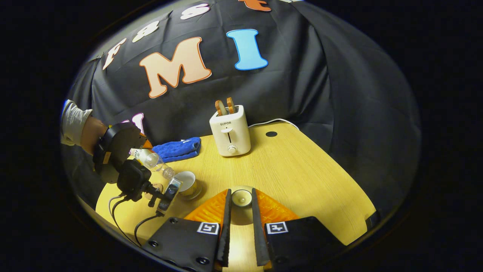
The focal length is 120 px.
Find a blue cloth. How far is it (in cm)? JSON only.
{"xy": [173, 151], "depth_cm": 51.6}
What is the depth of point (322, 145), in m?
0.63
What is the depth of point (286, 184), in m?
0.28
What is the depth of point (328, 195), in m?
0.20
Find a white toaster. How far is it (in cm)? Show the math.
Pixel: (228, 125)
Endpoints: (213, 135), (248, 127)
Size in the image = √((248 - 213)² + (135 - 127)²) = 36 px
Real size ≈ 12.4 cm
Depth = focal length × real size / size in the image = 120 × 12.4 / 36 = 41.3 cm
